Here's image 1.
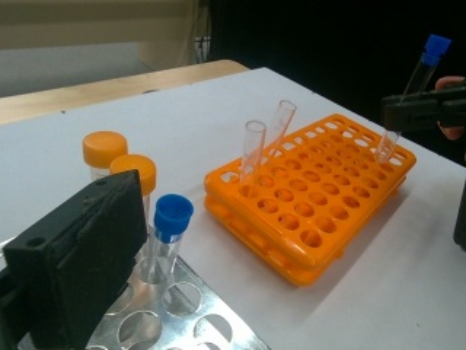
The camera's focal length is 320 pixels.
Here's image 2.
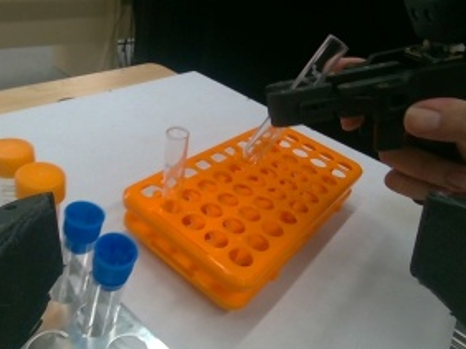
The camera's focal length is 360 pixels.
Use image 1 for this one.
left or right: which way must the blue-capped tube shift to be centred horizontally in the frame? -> left
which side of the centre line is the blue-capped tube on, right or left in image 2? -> left
